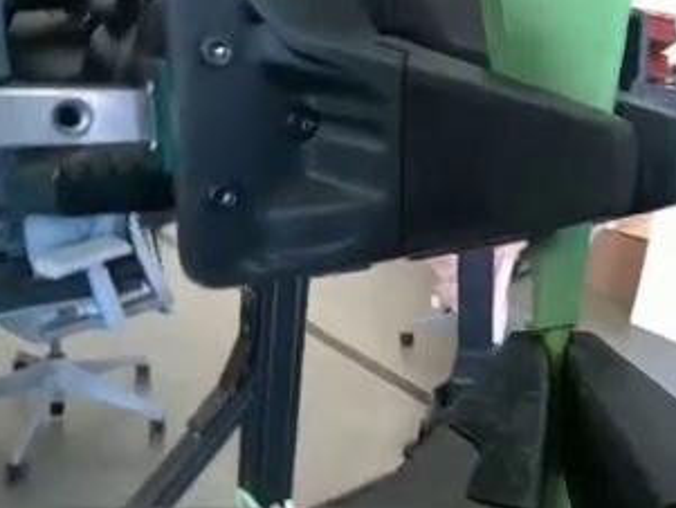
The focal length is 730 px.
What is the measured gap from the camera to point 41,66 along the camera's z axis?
14.2 centimetres

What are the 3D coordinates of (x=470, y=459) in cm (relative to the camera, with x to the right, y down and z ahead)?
(1.2, 1.9, 6.6)

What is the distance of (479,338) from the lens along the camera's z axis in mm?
737

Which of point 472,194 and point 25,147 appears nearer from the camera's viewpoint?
point 472,194

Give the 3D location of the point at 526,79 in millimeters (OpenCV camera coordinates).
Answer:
(28, -26, 104)

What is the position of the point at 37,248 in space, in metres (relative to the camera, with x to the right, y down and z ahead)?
(-0.053, -0.001, 0.145)

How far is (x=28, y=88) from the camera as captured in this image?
133mm

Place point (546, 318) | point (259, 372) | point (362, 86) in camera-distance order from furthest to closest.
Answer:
point (259, 372)
point (362, 86)
point (546, 318)

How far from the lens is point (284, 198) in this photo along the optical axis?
13.5cm

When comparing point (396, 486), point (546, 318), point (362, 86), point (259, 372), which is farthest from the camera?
point (259, 372)

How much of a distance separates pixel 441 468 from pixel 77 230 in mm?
105

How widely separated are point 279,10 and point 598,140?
5.7 cm

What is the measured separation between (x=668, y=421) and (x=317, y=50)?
7.9cm

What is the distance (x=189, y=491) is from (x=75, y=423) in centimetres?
194.7

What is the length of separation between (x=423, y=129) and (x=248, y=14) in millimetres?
36

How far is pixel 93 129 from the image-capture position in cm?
13.7

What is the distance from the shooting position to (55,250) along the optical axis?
0.480 feet

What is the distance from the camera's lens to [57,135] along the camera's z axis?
0.14 meters

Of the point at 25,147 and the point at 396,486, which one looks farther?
the point at 25,147

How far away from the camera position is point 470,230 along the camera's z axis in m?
0.11

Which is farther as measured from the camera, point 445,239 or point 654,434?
point 445,239

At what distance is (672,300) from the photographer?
328.0 cm
